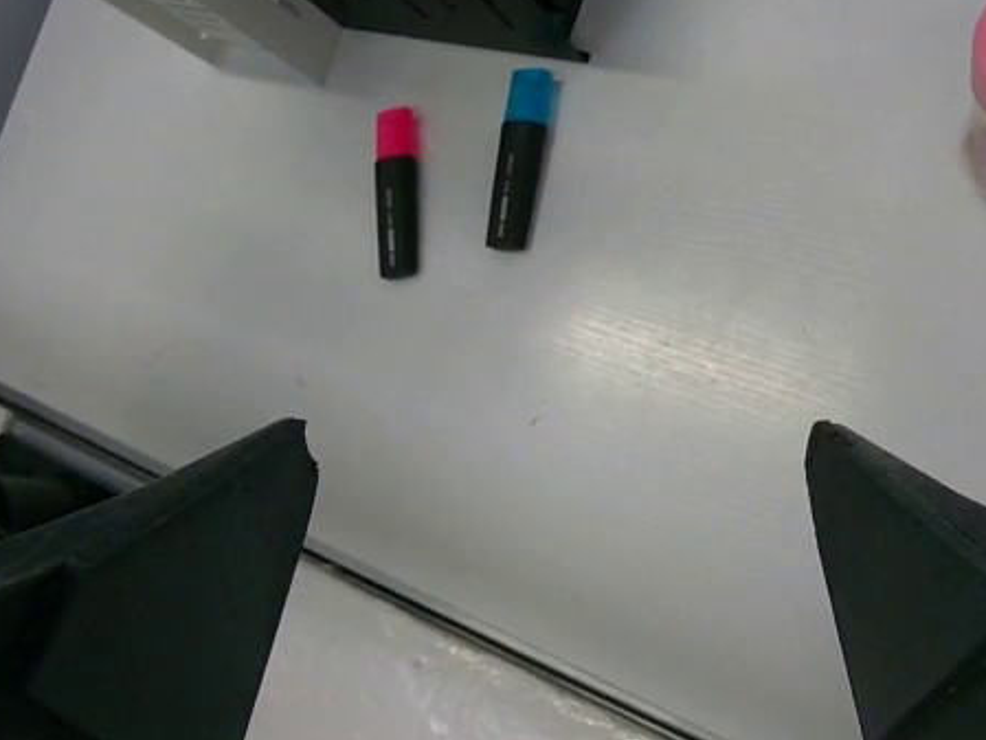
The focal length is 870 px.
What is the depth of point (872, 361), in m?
0.402
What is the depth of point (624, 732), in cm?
40.9
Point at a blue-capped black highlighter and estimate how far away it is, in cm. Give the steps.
Location: (534, 86)
Edge pixels: (508, 248), (534, 68)
Apparent size = √((534 - 508)² + (248 - 68)²) = 182 px
Real size ≈ 10.5 cm
Distance from the camera = focal length × real size / apparent size = 870 × 10.5 / 182 = 50.2 cm
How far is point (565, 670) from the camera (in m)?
0.431
